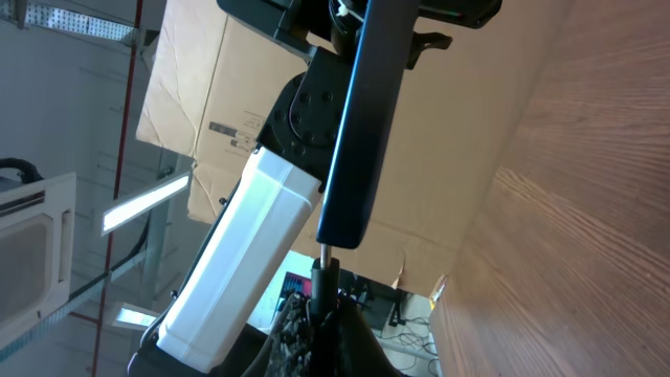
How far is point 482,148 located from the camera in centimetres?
75.8

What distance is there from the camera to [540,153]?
597mm

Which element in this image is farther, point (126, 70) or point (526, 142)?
point (126, 70)

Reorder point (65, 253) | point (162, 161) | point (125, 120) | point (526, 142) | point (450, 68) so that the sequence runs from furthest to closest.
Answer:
point (162, 161) → point (125, 120) → point (65, 253) → point (450, 68) → point (526, 142)

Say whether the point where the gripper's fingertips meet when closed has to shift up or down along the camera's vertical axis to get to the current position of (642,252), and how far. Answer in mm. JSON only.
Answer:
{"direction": "down", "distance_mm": 34}

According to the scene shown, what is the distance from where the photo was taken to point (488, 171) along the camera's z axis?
765 millimetres

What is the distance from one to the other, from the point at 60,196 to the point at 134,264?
185.7 cm

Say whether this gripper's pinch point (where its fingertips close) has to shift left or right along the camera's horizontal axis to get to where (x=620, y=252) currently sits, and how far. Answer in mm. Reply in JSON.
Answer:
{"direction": "right", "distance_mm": 322}

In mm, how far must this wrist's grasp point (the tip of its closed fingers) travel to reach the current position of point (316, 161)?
139

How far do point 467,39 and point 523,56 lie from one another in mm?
123

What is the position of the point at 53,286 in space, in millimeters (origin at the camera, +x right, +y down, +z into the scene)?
(-1788, 641, 2164)

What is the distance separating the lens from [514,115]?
735mm

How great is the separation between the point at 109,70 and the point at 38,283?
188.5 cm

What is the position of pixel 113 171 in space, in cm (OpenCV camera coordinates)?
(-212.9, -15.2, 329.0)

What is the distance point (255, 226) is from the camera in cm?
24.2

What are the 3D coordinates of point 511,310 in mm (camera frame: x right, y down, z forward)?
(283, 195, 532)

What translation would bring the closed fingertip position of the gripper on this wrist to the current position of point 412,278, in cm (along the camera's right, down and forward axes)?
(20.6, 19.6, 76.6)

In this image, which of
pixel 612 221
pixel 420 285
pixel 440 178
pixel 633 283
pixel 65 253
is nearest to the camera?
pixel 633 283

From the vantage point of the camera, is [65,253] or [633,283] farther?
[65,253]

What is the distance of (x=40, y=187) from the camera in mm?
1852

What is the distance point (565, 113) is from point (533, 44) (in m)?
0.23

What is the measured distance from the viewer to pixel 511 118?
73.7 cm

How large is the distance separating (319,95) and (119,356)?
465.5cm

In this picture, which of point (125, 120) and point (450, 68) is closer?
point (450, 68)

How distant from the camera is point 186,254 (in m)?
3.90

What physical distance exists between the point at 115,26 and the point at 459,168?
2702 millimetres

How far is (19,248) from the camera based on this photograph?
185.4cm
